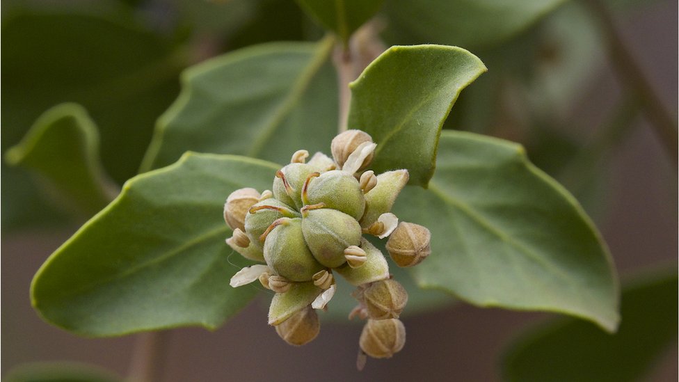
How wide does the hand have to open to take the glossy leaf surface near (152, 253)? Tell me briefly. Around 13 mm across.
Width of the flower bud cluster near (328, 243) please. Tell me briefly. Close to 15 mm.
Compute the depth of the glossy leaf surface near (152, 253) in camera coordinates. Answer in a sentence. Its depth is about 100 mm.
